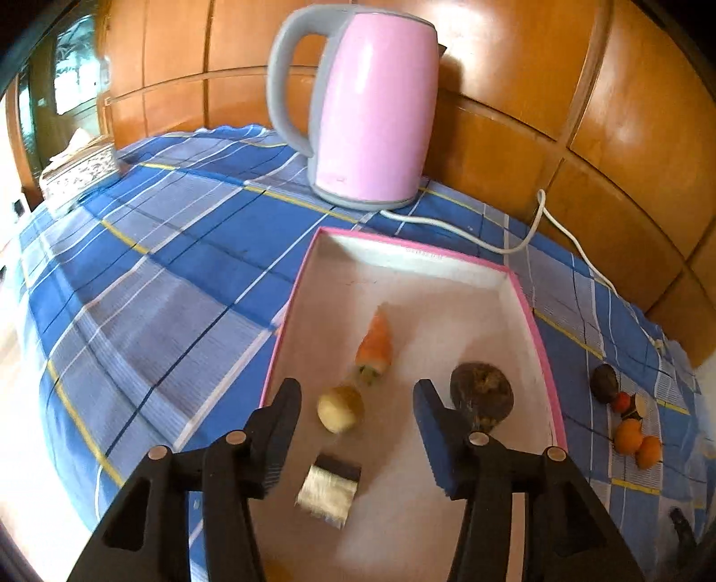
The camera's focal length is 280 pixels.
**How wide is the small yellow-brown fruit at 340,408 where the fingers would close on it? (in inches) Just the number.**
1.0

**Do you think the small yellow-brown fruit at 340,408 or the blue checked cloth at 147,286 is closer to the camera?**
small yellow-brown fruit

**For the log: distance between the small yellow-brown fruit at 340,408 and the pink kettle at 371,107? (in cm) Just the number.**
25.9

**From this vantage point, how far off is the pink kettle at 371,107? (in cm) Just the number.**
21.1

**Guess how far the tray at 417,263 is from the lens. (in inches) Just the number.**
9.2

